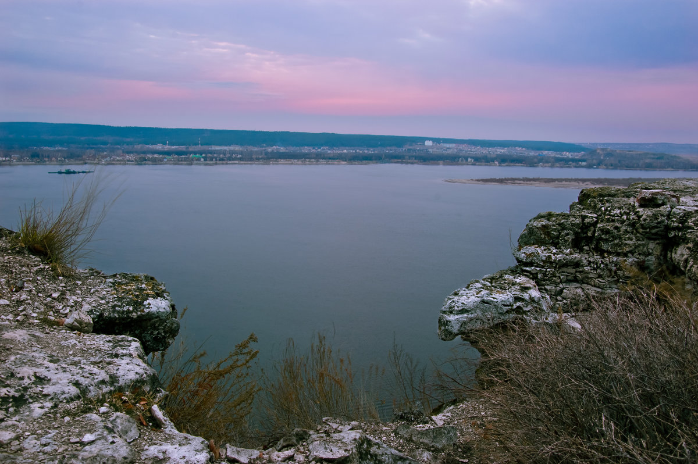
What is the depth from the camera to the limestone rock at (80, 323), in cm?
341.2
